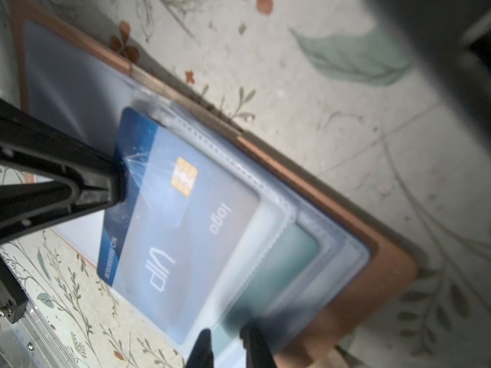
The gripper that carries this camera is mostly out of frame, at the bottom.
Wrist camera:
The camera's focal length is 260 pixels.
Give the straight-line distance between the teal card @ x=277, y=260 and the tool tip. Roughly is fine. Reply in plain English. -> The distance separating the teal card @ x=277, y=260 from the fingertips is 39 millimetres.
